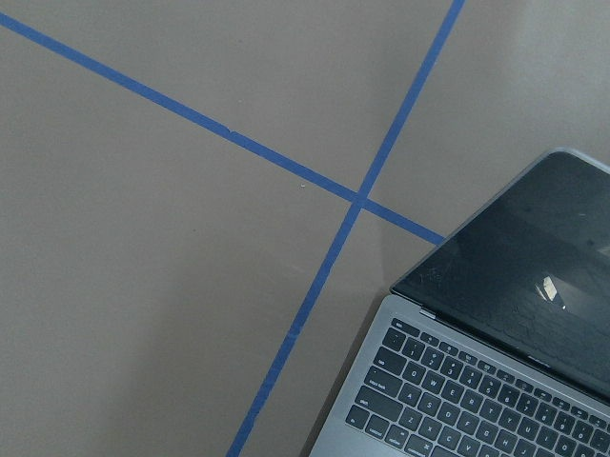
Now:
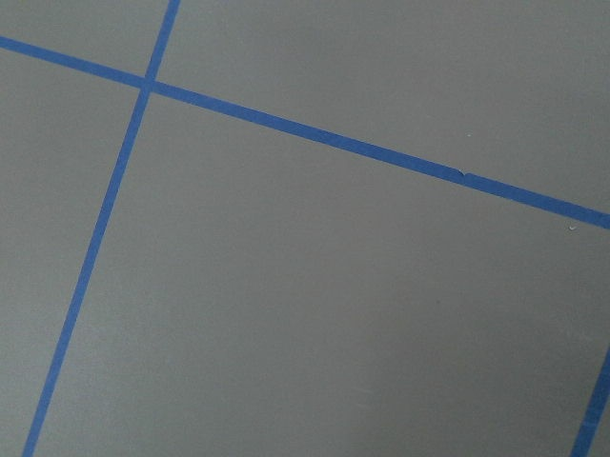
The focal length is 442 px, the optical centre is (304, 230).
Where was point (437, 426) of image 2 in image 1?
[177, 330]
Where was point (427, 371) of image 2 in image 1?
[176, 285]
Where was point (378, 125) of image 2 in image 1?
[170, 79]
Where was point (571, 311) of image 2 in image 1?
[292, 249]
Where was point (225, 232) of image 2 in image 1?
[19, 147]
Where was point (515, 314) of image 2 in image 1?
[251, 246]
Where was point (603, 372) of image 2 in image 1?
[308, 297]
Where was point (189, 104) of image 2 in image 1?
[4, 27]
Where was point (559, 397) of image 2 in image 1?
[273, 313]
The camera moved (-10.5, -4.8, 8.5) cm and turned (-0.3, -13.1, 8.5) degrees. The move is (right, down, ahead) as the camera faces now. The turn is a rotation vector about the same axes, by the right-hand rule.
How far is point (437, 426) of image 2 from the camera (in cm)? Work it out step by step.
Same point in image 1: (177, 330)
Lens distortion: small
Corrected for the turn = (177, 330) rotated by (0.3, 13.1, -8.5) degrees = (296, 334)
Parallax in x = 296 - 437 = -141 px
Pixels from centre = 296 - 304 = -8 px
Depth = (focal length * move right - pixels from centre * move ahead) / parallax = (442 * (-10.5) - (-8) * 8.5) / (-141) = (-4641 - (-68)) / (-141) = -4573 / (-141) = 32.4 cm
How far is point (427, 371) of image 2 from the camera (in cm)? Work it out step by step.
Same point in image 1: (176, 285)
Lens distortion: small
Corrected for the turn = (176, 285) rotated by (0.3, 13.1, -8.5) degrees = (289, 291)
Parallax in x = 289 - 427 = -138 px
Pixels from centre = 289 - 304 = -15 px
Depth = (focal length * move right - pixels from centre * move ahead) / parallax = (442 * (-10.5) - (-15) * 8.5) / (-138) = (-4641 - (-127.5)) / (-138) = -4513.5 / (-138) = 32.7 cm
